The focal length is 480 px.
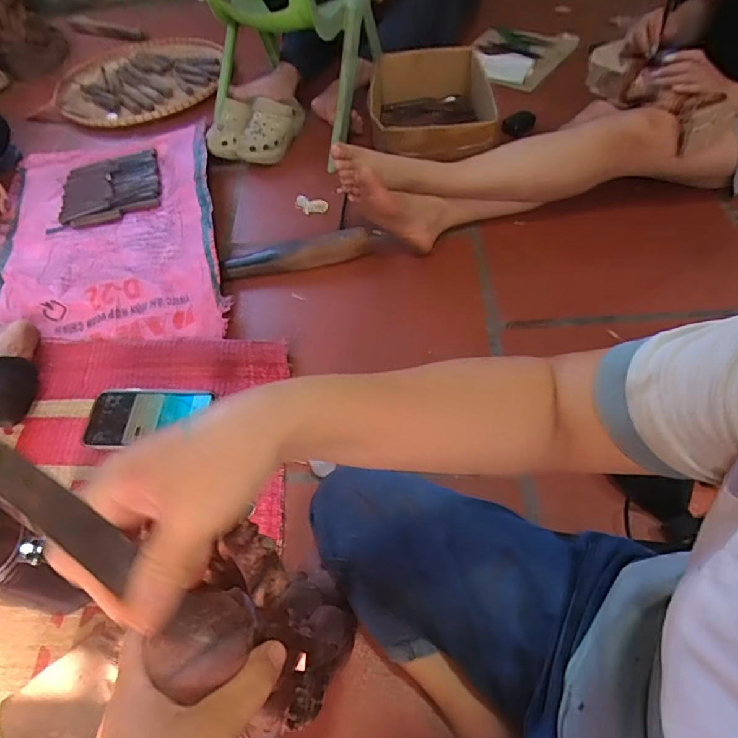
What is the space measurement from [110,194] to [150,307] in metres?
0.380

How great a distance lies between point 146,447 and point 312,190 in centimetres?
92.4

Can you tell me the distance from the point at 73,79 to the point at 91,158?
1.384 feet

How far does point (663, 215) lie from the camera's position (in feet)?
3.101

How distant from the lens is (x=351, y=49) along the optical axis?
3.386 ft

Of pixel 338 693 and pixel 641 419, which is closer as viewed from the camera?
pixel 641 419

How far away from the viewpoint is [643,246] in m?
0.940

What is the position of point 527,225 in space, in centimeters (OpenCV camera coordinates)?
(31.9, -29.0, 96.8)

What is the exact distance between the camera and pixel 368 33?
1.053 metres

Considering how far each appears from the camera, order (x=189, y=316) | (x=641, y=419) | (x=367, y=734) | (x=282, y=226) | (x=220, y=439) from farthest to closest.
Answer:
(x=282, y=226) > (x=189, y=316) > (x=367, y=734) > (x=641, y=419) > (x=220, y=439)

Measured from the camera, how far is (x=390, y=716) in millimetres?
550

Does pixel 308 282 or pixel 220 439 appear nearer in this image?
pixel 220 439

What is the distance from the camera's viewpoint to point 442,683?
1.629 feet

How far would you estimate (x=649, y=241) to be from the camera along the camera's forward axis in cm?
93.7

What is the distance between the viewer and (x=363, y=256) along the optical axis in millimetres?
925

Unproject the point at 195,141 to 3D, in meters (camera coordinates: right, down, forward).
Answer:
(-0.395, -0.519, 1.096)

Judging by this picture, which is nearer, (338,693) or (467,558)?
(467,558)

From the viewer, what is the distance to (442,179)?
0.879 m

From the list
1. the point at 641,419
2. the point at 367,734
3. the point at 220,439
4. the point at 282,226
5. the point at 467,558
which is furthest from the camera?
the point at 282,226

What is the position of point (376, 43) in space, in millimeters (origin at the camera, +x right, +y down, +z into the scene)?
(16, -733, 1081)

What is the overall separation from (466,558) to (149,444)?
1.177ft

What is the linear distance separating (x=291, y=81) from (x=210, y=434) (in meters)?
1.196

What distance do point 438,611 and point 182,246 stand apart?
0.792 metres
